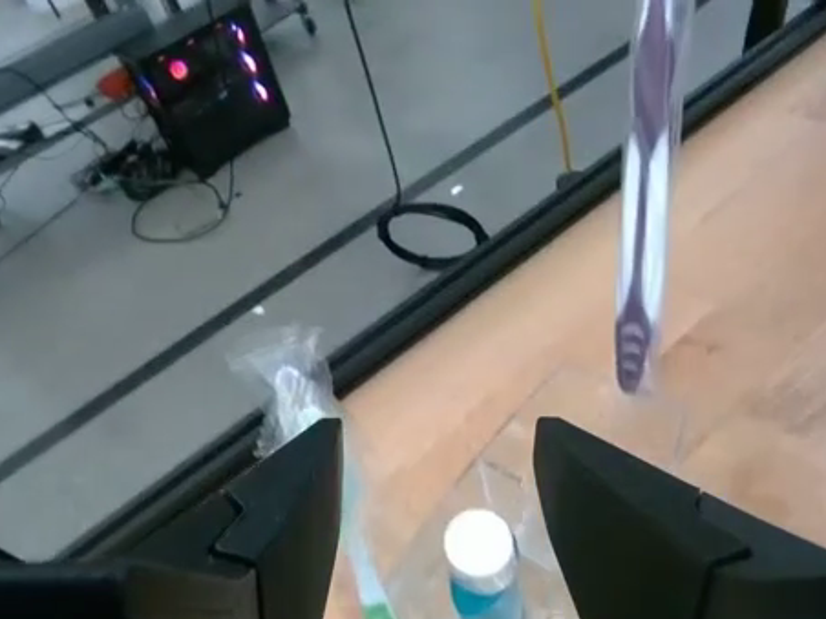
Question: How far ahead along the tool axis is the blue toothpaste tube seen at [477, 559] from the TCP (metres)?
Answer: 0.054 metres

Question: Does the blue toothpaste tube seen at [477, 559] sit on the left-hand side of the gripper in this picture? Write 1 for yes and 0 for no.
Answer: 0

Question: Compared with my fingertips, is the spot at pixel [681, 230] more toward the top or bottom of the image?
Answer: top

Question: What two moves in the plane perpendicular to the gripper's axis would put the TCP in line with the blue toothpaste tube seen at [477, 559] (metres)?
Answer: 0.020 metres to the right; 0.075 metres down

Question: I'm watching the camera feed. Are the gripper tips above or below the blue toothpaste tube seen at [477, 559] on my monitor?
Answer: above

